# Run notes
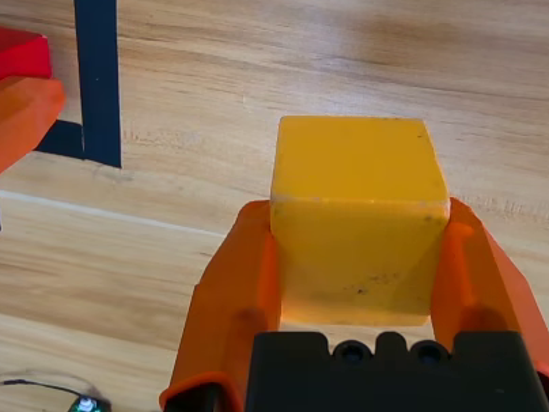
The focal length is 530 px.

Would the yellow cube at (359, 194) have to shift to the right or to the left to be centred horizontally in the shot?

left

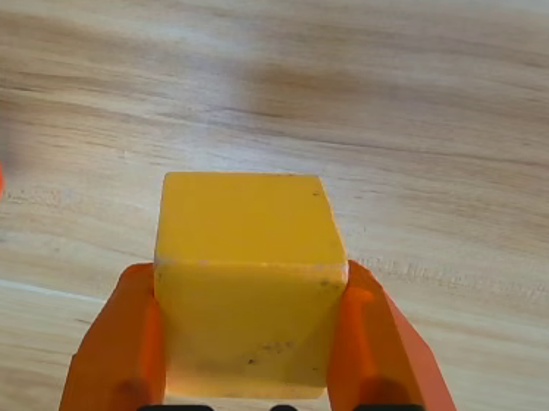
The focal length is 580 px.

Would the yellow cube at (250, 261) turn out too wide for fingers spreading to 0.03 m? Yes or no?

Yes

